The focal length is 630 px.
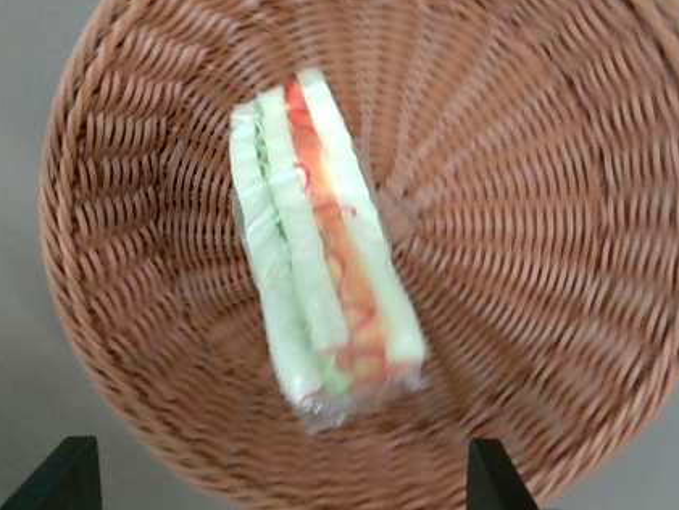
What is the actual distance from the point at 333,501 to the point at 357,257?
5.63 inches

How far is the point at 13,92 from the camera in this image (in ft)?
1.04

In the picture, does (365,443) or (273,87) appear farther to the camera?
(365,443)

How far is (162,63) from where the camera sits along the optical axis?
10.95 inches

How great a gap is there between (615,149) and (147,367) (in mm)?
240

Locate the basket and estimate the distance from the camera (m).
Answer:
[558,223], 0.299 m

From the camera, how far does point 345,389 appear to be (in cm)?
19.6

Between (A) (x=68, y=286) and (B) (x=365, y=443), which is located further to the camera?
(B) (x=365, y=443)

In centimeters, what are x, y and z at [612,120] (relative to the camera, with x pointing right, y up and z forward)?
(12.3, 6.1, 28.1)

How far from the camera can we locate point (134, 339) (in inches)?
11.64

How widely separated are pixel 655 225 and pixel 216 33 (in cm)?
21.4

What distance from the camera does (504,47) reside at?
285 millimetres

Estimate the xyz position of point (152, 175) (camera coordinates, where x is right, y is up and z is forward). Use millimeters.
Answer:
(-92, 39, 307)

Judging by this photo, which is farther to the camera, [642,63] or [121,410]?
[121,410]

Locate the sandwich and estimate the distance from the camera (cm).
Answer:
(323,257), 21.3 cm

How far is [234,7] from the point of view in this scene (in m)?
0.28

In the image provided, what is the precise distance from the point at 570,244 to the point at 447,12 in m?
0.12

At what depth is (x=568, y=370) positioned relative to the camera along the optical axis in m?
0.30

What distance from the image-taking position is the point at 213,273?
12.27 inches
